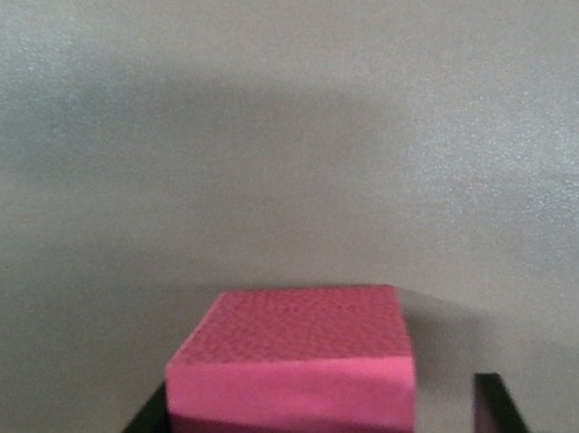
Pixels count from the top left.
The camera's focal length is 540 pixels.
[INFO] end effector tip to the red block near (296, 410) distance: 41 mm
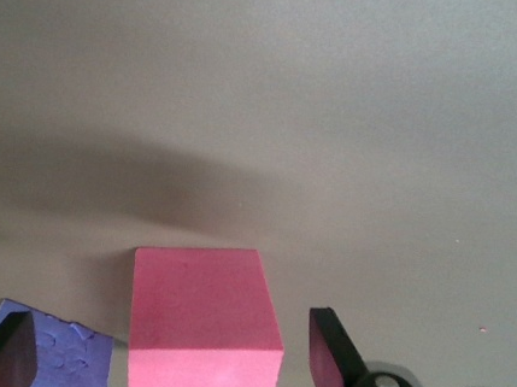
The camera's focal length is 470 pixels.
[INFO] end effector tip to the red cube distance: 23 mm
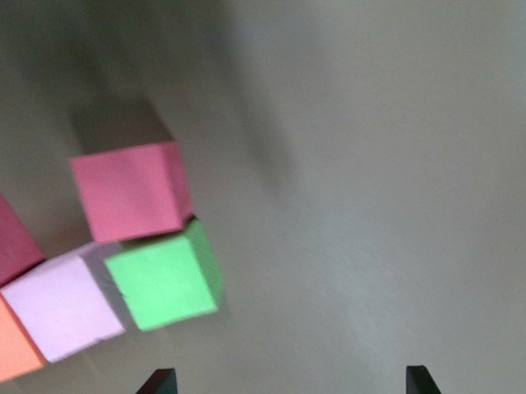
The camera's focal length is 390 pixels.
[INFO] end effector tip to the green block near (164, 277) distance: 156 mm
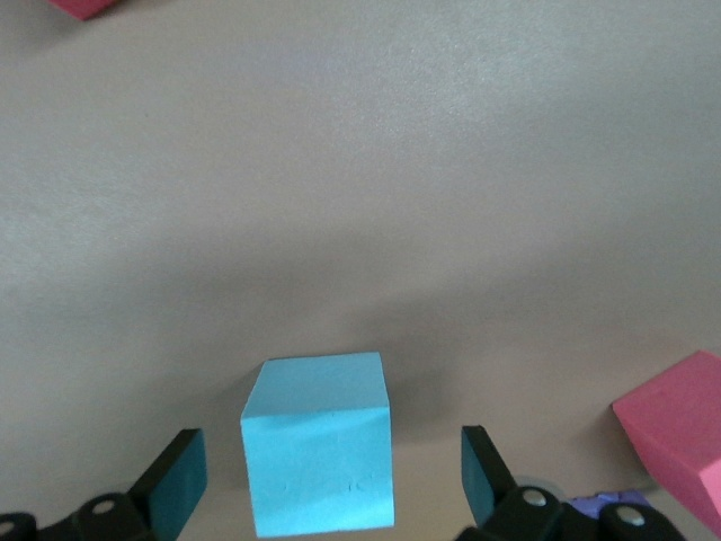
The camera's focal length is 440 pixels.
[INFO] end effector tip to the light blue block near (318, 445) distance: 19 mm
